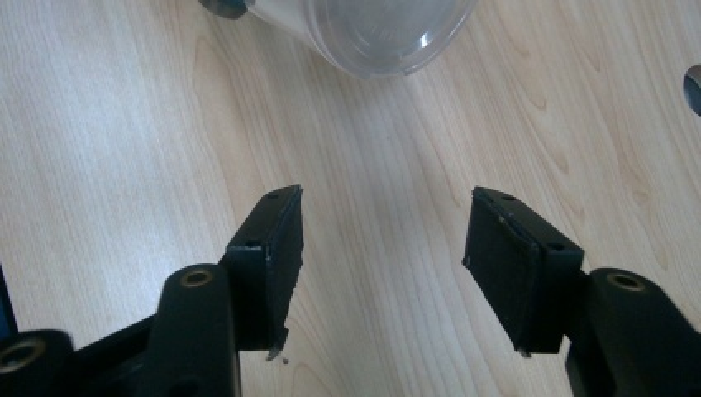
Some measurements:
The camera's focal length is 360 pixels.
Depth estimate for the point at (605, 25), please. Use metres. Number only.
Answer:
0.291
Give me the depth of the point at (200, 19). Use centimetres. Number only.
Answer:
21.8
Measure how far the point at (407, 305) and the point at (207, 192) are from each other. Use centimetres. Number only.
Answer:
14.0
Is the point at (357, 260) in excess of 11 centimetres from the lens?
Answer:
Yes
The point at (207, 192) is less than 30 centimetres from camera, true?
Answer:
Yes
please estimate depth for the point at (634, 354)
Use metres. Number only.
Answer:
0.050
